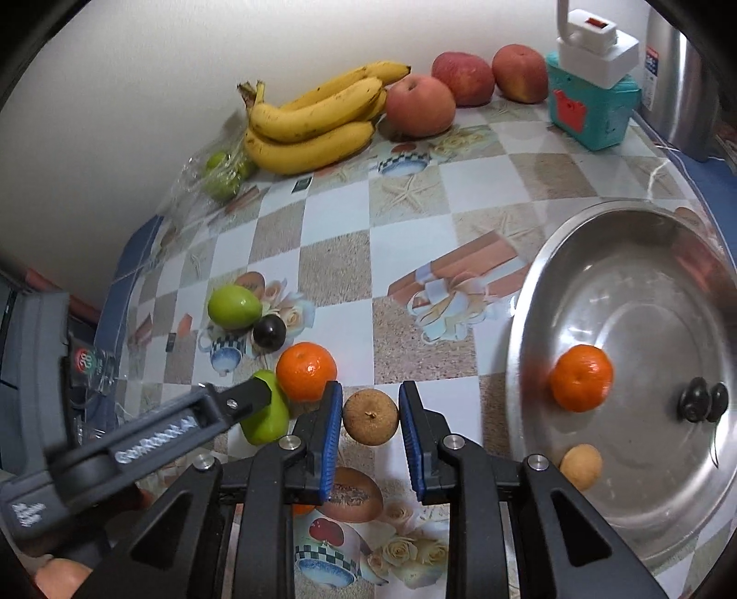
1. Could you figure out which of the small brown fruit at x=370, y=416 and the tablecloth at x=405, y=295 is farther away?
tablecloth
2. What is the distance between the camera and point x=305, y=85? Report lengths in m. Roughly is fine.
0.29
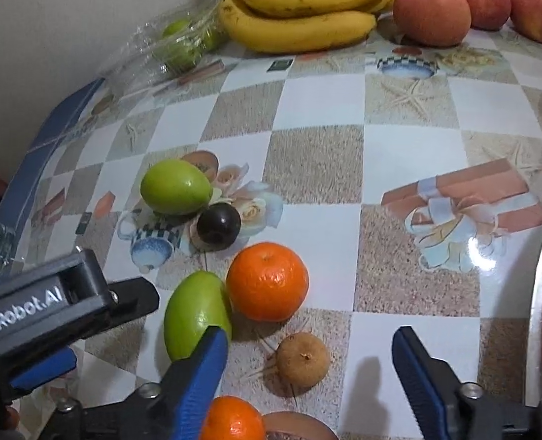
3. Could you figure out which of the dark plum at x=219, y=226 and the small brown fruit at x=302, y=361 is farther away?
dark plum
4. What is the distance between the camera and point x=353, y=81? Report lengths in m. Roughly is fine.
0.22
